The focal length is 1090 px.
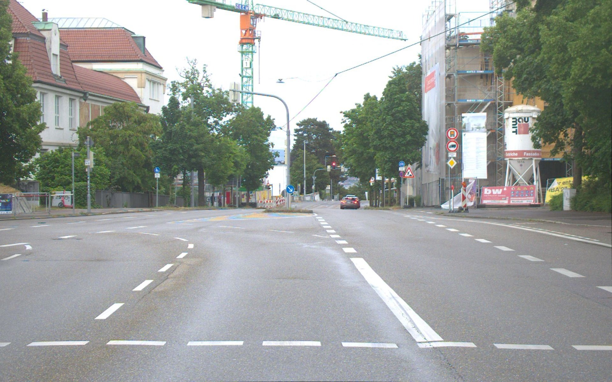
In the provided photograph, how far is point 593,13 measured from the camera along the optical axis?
41.5 metres

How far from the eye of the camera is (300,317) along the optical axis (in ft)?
38.9

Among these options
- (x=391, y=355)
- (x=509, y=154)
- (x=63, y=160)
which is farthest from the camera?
(x=509, y=154)

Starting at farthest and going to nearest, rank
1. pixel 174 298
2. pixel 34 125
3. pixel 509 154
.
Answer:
pixel 509 154 → pixel 34 125 → pixel 174 298

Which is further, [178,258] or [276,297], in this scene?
[178,258]

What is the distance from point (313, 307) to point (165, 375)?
4589 millimetres

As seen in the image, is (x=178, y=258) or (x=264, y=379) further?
(x=178, y=258)

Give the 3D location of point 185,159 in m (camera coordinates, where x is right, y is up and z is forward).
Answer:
(-8.50, 1.98, 77.99)

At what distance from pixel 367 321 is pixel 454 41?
215ft

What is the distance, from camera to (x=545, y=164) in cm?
7070

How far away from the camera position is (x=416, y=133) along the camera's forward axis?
75.8 meters

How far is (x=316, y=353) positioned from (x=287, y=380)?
1.40m

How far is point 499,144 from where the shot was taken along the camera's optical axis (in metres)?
76.3

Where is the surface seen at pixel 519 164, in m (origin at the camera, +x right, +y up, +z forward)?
(14.03, 1.45, 71.19)

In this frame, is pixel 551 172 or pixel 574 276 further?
pixel 551 172

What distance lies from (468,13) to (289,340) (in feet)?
218

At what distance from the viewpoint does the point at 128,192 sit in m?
75.5

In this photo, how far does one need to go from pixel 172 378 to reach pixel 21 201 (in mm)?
41526

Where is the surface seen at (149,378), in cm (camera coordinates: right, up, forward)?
(-115, -142, 813)

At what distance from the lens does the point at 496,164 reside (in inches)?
2817

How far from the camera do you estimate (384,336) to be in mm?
10461

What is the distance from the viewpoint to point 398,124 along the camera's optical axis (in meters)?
75.6

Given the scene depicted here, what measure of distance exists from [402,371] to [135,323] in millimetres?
3764
